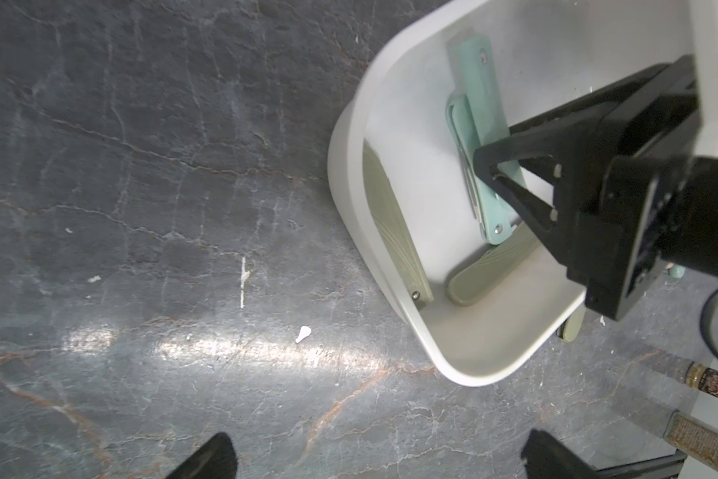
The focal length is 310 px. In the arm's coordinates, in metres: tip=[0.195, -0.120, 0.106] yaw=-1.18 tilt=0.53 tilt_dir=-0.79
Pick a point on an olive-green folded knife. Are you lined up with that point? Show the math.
Olive-green folded knife: pixel (479, 272)
Going straight down, the gripper lands at: (297, 319)
Error right in the image ≈ 0.128 m
Error up in the image ≈ 0.012 m
Image right, in the arm's axes = (cos(yaw), sin(yaw)) = (cos(-1.18), sin(-1.18)) = (0.381, -0.925)
Image up, in the arm's axes = (-sin(yaw), cos(yaw)) = (0.925, 0.381)
Move = error right × image right + error up × image up = 0.128 × (0.381, -0.925) + 0.012 × (0.925, 0.381) = (0.060, -0.114) m
Target = tip + move = (0.195, -0.120) + (0.060, -0.114) = (0.255, -0.234) m
Distance to move = √(0.060² + (-0.114)²) = 0.129 m
Lined up (within 0.02 m)? 0.129 ≥ 0.02, so no
